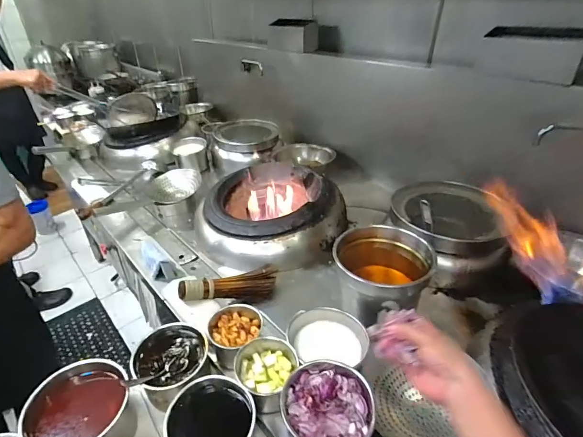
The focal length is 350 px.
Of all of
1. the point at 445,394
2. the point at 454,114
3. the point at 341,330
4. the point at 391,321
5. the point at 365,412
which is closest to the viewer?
the point at 445,394

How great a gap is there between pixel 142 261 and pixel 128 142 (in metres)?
1.018

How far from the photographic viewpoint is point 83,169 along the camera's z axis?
183.5 cm

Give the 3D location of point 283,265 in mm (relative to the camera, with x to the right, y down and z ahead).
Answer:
(-28, 150, 1115)

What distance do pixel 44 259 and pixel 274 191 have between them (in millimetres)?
2005

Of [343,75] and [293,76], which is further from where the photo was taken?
[293,76]

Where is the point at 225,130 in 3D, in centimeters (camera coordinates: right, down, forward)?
(-36.8, -48.7, 190.9)

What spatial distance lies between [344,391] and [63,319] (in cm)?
196.0

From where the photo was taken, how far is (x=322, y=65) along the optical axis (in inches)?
72.64

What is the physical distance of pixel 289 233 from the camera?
1112 mm

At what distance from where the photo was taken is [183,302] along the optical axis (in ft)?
2.877

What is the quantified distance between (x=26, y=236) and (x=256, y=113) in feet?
5.803

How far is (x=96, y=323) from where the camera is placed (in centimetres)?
196.0

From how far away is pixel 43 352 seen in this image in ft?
3.300

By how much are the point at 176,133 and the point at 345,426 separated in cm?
171.2

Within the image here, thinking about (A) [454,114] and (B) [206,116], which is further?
(B) [206,116]

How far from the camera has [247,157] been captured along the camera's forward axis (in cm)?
172.7

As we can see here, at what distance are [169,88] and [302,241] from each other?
2023 millimetres

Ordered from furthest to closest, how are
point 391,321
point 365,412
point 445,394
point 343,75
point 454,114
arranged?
point 343,75
point 454,114
point 365,412
point 391,321
point 445,394

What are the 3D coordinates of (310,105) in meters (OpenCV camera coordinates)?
(0.106, -0.645, 2.003)

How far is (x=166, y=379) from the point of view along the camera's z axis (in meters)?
0.687

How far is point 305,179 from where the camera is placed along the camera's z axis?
4.345 feet

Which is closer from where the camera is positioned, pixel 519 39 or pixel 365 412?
pixel 365 412
